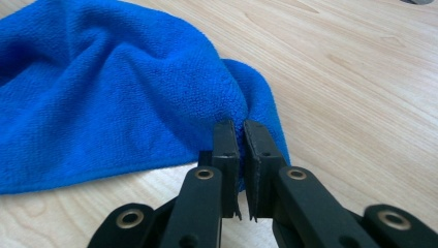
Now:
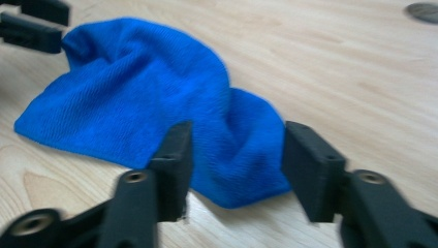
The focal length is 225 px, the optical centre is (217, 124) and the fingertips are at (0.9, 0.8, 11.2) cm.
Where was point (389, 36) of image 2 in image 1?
[366, 11]
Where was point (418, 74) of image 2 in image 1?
[385, 52]
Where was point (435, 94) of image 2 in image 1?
[397, 72]
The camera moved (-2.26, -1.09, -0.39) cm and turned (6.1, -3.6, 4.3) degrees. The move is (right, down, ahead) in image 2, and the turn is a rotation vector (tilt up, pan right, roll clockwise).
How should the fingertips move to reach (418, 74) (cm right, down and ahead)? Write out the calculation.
In image 1: (385, 52)
Lens distortion: small
With the camera's turn undone = (385, 52) rotated by (-6.1, 3.6, -4.3) degrees = (397, 62)
Parallax in x = 397 - 418 = -21 px
Pixels from centre = 397 - 217 = 180 px
Depth = (focal length * move right - pixels from centre * move ahead) / parallax = (225 * (-2.26) - 180 * (-0.39)) / (-21) = (-508.5 - (-70.2)) / (-21) = -438.3 / (-21) = 20.9 cm
Right of the camera ~ 18.9 cm
Down from the camera ~ -4.7 cm
Offset = (right, down, depth) - fingertips = (18.9, -4.7, 20.9) - (0.9, 0.8, 11.2) = (18.0, -5.5, 9.7) cm
Between the fingers? no
